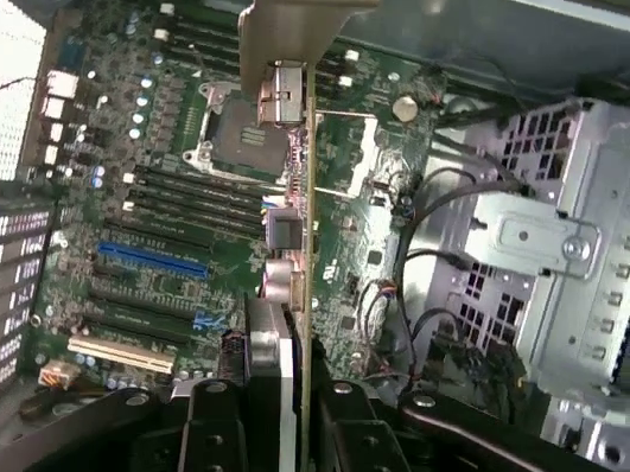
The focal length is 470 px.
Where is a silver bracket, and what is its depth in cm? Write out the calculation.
Location: (520, 235)
Edge pixels: (472, 222), (594, 253)
Apparent size = √((594 - 472)² + (253 - 222)²) = 126 px
Actual size ≈ 8.3 cm
Depth = focal length · actual size / apparent size = 470 · 8.3 / 126 = 31.0 cm
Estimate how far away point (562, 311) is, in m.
0.307
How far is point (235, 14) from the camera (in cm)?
37.1
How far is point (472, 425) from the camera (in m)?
0.093
